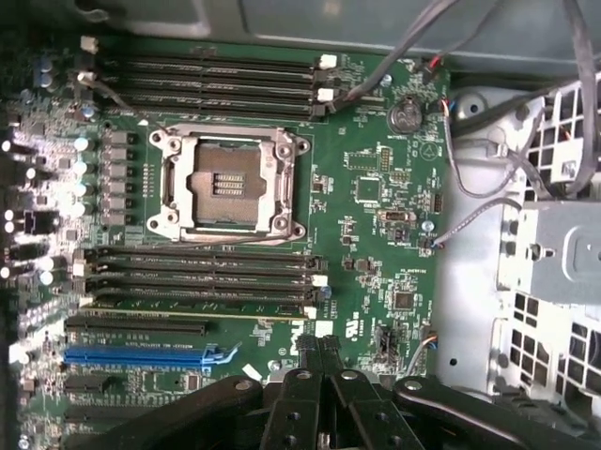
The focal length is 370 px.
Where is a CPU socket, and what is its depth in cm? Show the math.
Location: (226, 175)
Endpoints: (162, 181), (293, 186)
Size in the image = √((293 - 162)² + (186 - 181)²) = 131 px
Physical size ≈ 8.4 cm
Distance = focal length × physical size / size in the image = 370 × 8.4 / 131 = 23.7 cm
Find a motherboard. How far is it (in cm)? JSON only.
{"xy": [201, 216], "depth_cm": 24.0}
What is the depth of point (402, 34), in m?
0.219
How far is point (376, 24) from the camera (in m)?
0.210
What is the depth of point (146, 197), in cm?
24.0
